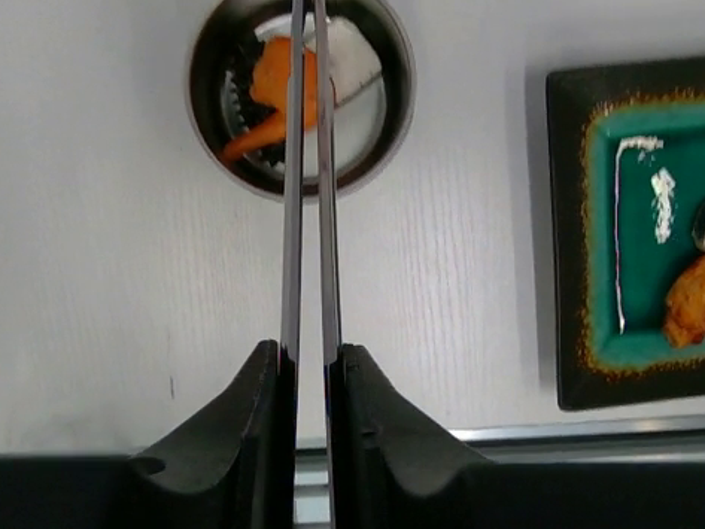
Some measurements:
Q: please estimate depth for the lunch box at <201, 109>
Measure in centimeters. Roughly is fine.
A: Roughly 31 cm
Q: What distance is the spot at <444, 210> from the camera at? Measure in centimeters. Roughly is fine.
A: Roughly 37 cm
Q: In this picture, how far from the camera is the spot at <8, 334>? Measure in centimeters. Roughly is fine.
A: Roughly 37 cm
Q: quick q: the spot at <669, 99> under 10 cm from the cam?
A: No
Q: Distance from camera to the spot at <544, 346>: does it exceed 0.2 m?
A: Yes
